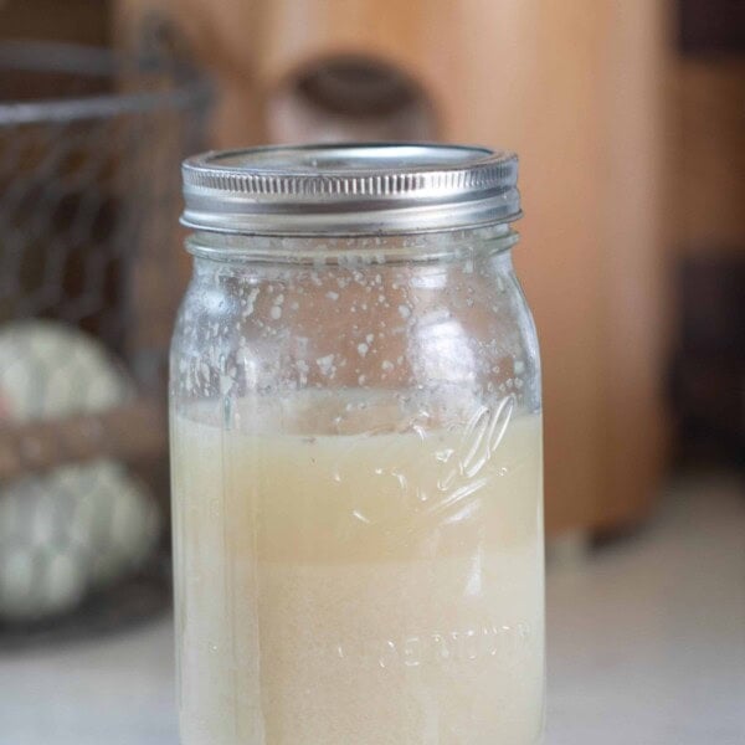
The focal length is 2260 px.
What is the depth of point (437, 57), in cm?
81.7
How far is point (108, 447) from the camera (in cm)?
82.5
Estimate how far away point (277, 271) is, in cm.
62.5
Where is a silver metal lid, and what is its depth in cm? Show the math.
Location: (350, 190)
Endpoints: (184, 193), (514, 185)
Apparent size = √((514 - 184)² + (193 - 185)²) = 330 px
True size ≈ 8.9 cm
Depth = focal length · true size / apparent size = 2260 · 8.9 / 330 = 61.0 cm
